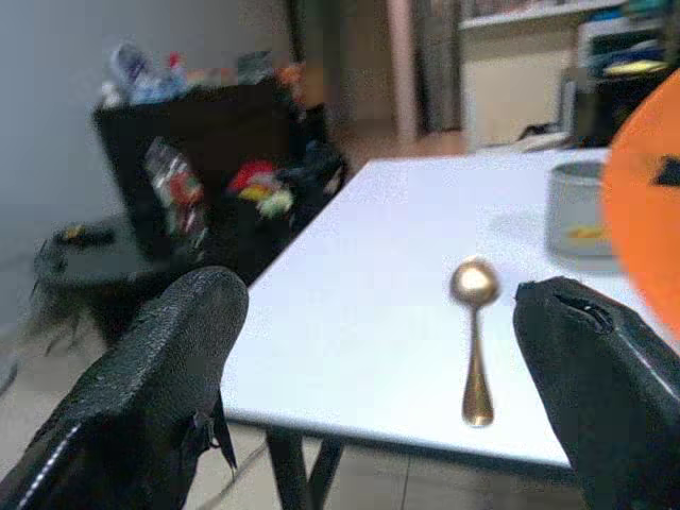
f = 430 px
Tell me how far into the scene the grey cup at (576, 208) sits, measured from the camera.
approx. 38.1 cm
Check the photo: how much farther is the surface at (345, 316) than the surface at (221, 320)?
approx. 30.0 cm
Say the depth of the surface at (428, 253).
approx. 46.7 cm
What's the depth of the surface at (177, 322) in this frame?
approx. 7.1 cm
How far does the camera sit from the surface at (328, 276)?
approx. 45.7 cm
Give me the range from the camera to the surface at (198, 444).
approx. 7.2 cm
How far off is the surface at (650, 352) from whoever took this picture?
approx. 6.5 cm
